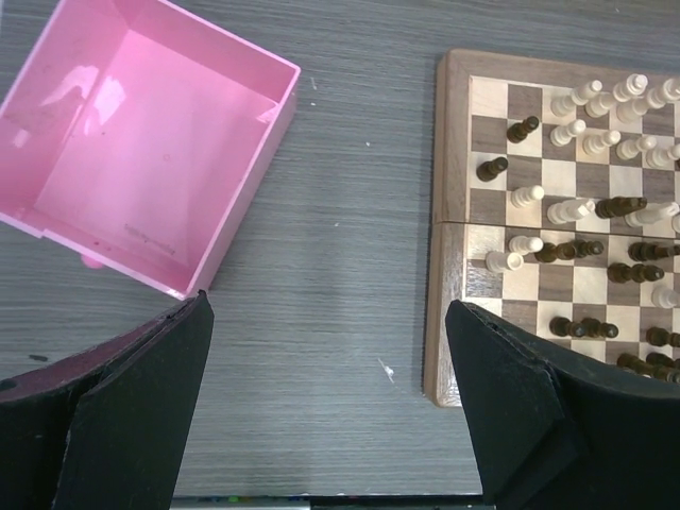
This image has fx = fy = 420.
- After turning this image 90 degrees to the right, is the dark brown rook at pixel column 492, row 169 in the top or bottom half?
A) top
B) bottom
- B) bottom
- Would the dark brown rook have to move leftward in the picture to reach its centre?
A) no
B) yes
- B) yes
